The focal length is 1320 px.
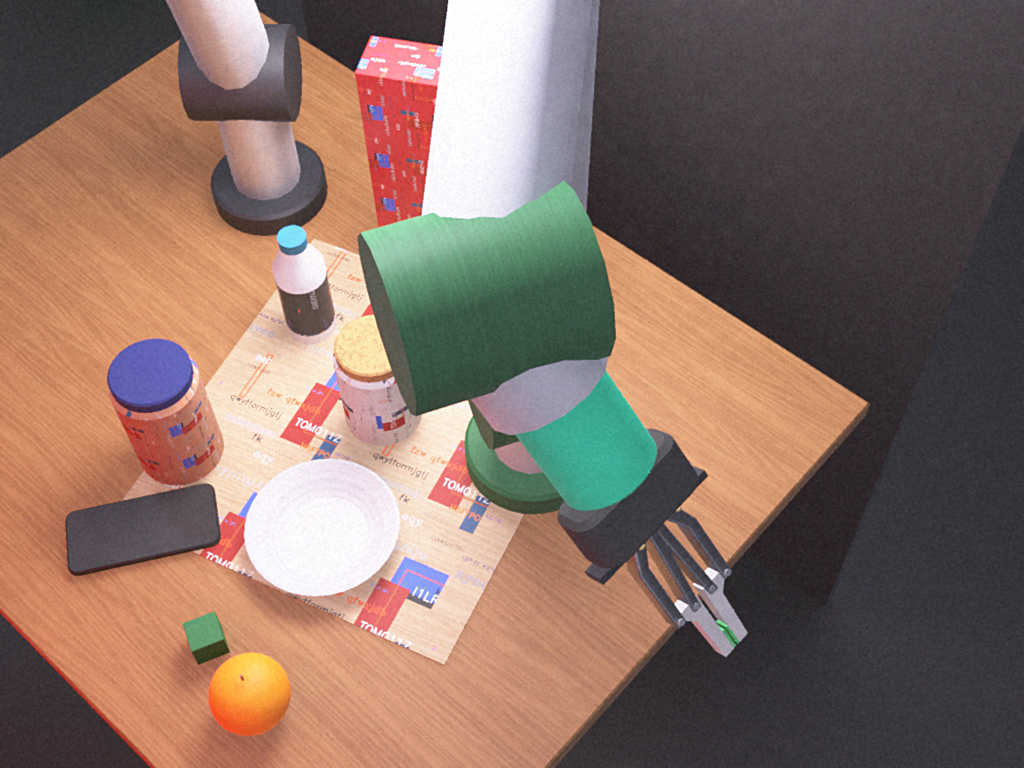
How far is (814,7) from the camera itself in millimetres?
1261

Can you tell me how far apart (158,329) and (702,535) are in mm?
845

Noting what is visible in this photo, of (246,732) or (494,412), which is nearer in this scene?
(494,412)

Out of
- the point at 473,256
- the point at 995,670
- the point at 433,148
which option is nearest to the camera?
the point at 473,256

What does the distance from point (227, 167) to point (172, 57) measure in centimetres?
26.3

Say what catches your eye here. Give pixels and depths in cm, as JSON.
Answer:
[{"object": "jar", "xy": [370, 386], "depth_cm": 130.1}]

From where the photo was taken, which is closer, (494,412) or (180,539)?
(494,412)

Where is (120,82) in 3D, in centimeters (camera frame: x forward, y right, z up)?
(172.4, -51.2, 39.5)

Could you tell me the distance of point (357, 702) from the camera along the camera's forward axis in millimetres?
1237

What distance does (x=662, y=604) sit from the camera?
84.2 cm

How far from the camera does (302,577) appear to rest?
1.30 m

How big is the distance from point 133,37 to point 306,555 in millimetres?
1816

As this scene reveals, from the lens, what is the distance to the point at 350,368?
4.239ft

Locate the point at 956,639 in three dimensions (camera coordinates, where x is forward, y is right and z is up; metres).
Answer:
(1.976, 0.666, -0.383)

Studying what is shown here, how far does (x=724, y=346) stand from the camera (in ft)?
4.80

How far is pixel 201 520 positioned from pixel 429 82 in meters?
0.49

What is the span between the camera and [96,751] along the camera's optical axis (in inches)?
74.89

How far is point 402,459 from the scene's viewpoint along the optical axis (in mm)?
1385
